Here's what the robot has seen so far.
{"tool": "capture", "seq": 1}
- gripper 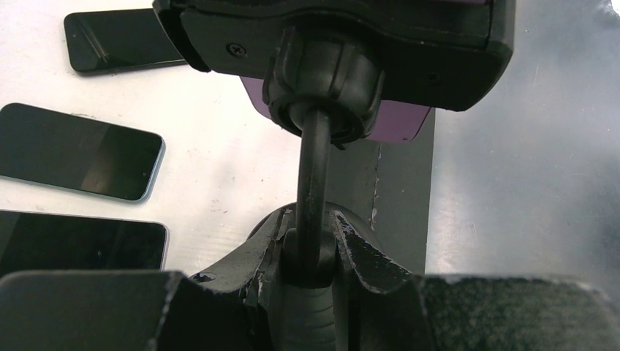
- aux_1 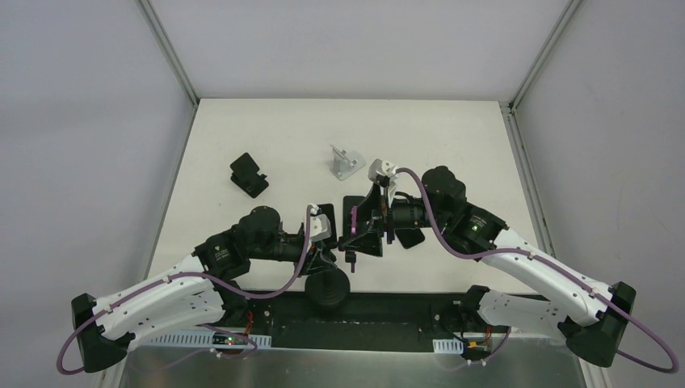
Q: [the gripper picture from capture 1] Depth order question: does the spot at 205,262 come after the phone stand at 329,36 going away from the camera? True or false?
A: True.
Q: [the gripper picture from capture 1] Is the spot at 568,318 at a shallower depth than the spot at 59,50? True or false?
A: True.
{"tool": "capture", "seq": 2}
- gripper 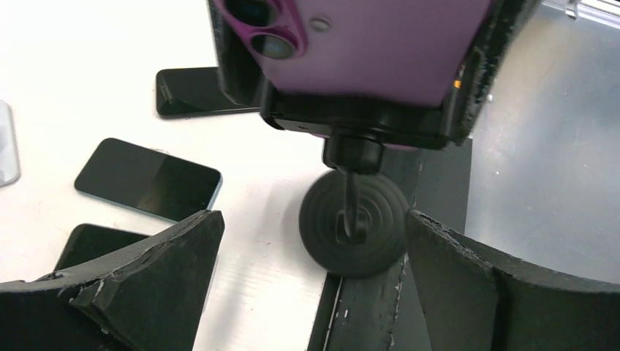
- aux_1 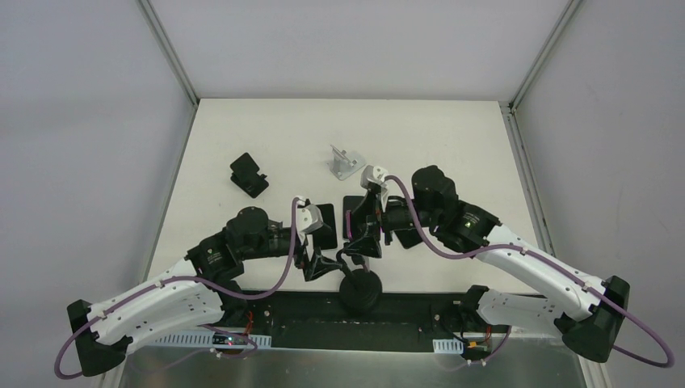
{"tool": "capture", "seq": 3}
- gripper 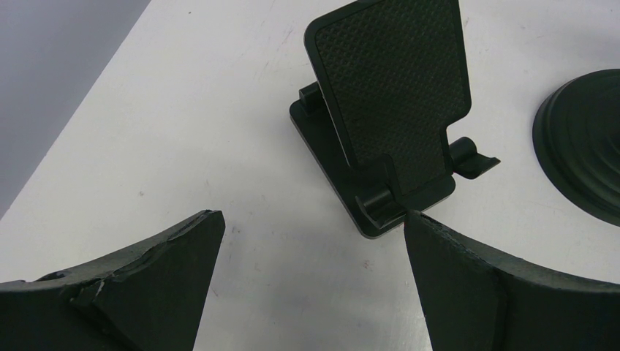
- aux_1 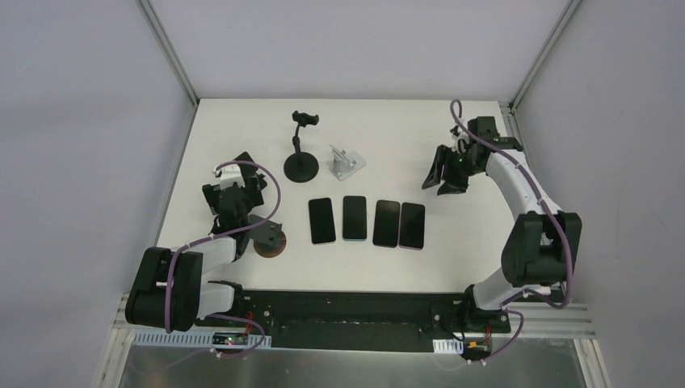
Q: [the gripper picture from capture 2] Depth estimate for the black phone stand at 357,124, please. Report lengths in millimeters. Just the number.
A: 116
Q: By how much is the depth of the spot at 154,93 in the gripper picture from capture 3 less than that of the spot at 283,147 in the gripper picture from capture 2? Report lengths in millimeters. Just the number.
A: 130
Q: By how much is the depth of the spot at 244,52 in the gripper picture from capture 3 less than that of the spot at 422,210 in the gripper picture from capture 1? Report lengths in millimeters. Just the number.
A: 87
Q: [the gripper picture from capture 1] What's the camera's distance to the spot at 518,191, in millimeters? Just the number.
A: 401
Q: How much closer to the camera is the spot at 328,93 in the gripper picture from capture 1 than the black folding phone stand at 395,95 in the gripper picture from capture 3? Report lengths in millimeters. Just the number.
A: 62
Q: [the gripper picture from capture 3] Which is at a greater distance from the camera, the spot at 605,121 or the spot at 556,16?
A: spot at 556,16
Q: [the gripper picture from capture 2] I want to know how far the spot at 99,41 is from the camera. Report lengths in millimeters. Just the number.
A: 417
